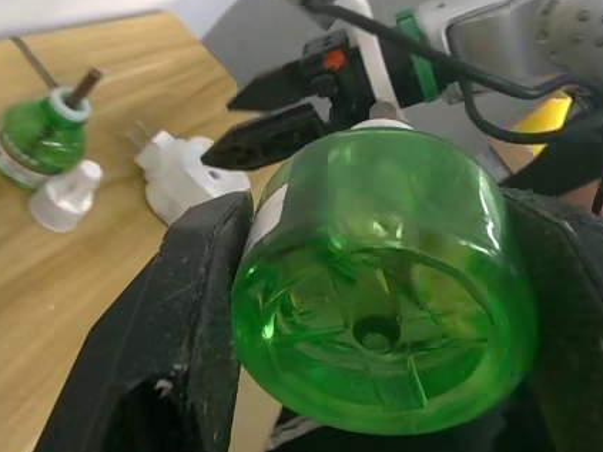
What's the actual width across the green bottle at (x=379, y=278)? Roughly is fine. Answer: I'd say 4 centimetres.
